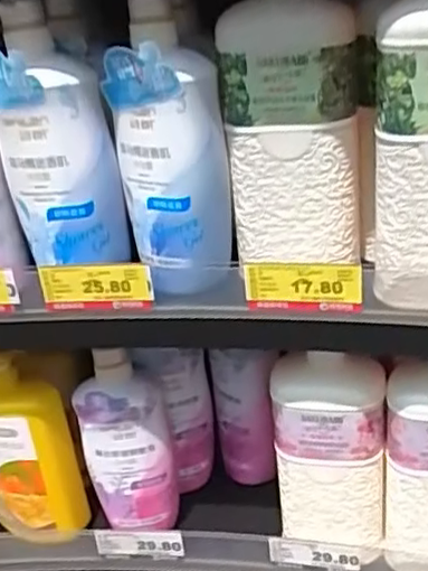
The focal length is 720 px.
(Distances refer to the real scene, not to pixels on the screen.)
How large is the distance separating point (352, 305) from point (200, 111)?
188 millimetres

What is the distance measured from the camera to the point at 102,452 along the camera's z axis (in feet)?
2.326

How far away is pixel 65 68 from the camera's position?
543 millimetres

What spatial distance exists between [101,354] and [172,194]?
19.0 cm

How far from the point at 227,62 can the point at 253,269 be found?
6.18 inches

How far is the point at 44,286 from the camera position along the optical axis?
610 mm

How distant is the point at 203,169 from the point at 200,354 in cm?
24.6

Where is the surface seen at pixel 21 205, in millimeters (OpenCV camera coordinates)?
(-154, -64, 595)

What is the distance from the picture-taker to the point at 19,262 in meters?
0.623

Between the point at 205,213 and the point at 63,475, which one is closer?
the point at 205,213

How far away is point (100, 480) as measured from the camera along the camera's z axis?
0.732 m

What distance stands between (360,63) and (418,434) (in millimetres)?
309

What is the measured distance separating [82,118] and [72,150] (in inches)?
0.99

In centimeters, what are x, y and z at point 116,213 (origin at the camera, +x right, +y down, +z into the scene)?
(-8.0, -5.9, 60.5)

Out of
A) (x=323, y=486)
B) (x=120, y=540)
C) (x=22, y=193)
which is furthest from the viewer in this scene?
(x=120, y=540)

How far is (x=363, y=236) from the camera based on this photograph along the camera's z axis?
62.8 cm

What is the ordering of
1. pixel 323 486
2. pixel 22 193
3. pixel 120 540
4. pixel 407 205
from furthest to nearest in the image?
pixel 120 540 > pixel 323 486 > pixel 22 193 > pixel 407 205

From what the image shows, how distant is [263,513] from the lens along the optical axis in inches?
30.25

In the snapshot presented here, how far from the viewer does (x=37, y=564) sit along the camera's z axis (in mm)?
756

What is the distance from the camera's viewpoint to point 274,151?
566 millimetres

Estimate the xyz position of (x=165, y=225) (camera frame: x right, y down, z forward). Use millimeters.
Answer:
(-38, -47, 582)

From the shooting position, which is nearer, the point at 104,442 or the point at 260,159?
the point at 260,159

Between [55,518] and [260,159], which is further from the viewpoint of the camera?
[55,518]
